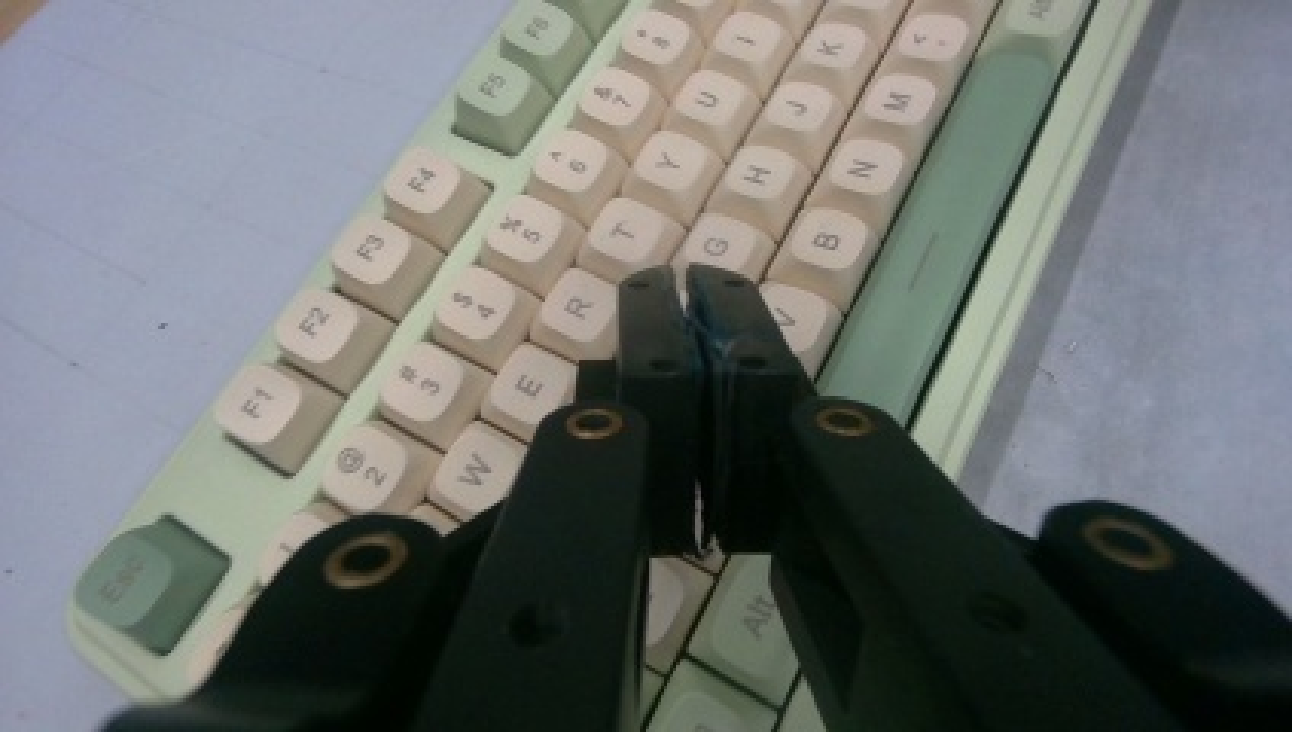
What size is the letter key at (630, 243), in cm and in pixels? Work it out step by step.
Physical size ≈ 1.7 cm
Edge pixels: (612, 279), (648, 208)
Size in pixels = √((648 - 612)² + (279 - 208)²) = 80 px
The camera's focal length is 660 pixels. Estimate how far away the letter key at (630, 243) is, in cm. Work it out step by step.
Depth = focal length · physical size / size in pixels = 660 · 1.7 / 80 = 14.0 cm
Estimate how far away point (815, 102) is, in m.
0.142
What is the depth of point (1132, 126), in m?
0.159
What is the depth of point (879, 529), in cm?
6.1
